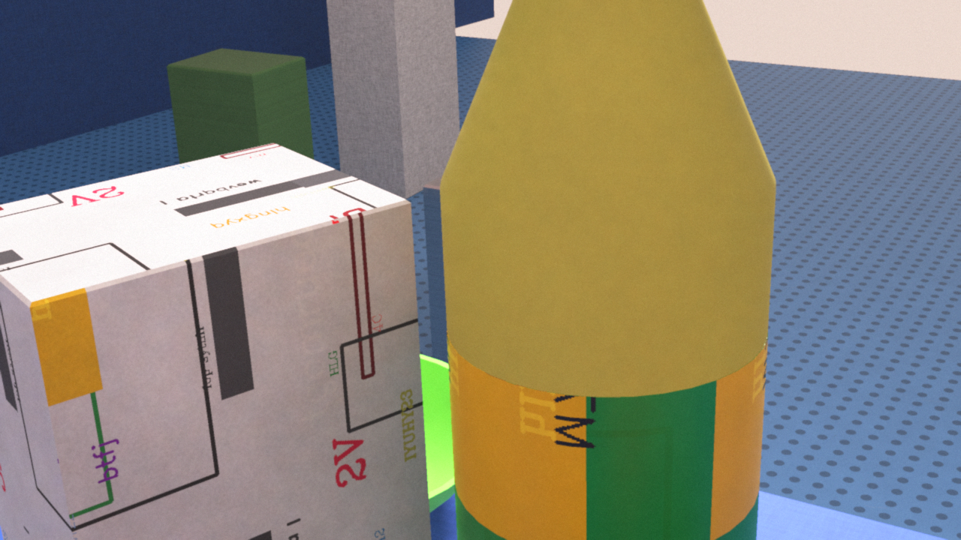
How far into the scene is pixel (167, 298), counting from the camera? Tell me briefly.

10.3 in or so.

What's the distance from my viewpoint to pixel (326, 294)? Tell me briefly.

11.2 in or so.

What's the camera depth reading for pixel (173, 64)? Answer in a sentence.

It's roughly 103.9 in from the lens.

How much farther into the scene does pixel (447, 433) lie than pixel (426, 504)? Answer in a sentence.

Pixel (447, 433) sits 7.8 in further back.

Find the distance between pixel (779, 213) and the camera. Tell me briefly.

About 120.2 in from the camera.

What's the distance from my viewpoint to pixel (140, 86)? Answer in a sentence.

That's 160.9 in.

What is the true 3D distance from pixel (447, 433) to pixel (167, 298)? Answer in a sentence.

My estimate is 10.7 in.

